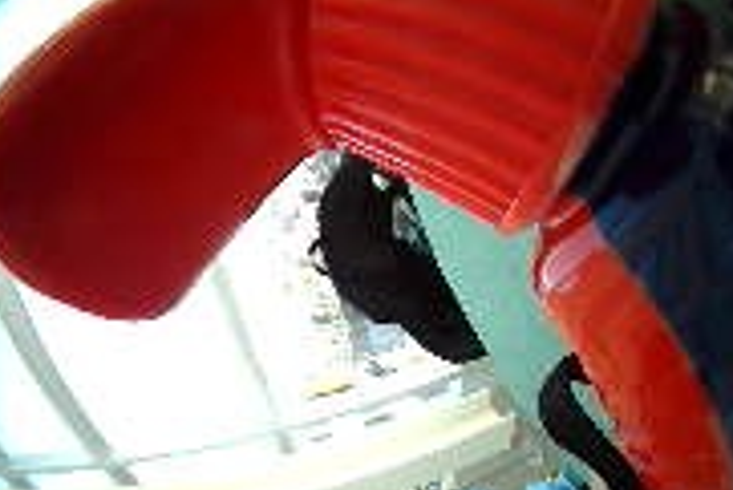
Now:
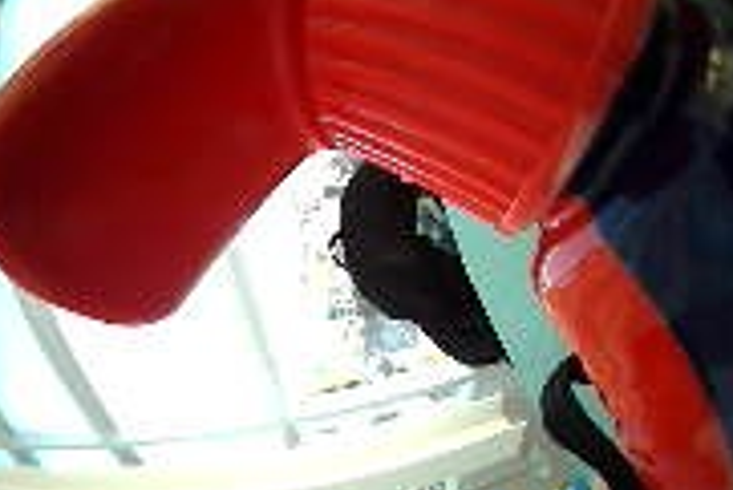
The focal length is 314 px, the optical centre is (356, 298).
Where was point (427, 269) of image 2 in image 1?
[405, 271]
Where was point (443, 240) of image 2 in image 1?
[418, 243]
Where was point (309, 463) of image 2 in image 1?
[305, 470]
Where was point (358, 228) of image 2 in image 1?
[336, 233]
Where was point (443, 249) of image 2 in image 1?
[418, 251]
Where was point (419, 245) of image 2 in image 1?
[397, 247]
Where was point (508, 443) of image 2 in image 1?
[499, 437]
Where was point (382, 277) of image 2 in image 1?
[365, 281]
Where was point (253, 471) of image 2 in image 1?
[249, 481]
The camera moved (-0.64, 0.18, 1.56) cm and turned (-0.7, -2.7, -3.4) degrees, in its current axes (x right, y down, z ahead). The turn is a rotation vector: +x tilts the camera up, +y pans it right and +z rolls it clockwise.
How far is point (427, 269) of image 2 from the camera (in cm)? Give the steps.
In image 1: (405, 271)
Lens distortion: small
Corrected for the turn = (405, 271) rotated by (0.7, 2.7, 3.4) degrees = (422, 270)
Shift in x = 422 - 427 = -5 px, too small to triangulate
Depth by eye: about 67.1 cm
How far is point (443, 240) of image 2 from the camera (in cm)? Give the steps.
In image 1: (418, 243)
Lens distortion: small
Corrected for the turn = (418, 243) rotated by (0.7, 2.7, 3.4) degrees = (437, 243)
Shift in x = 437 - 443 = -6 px, too small to triangulate
Depth by eye: about 66.0 cm
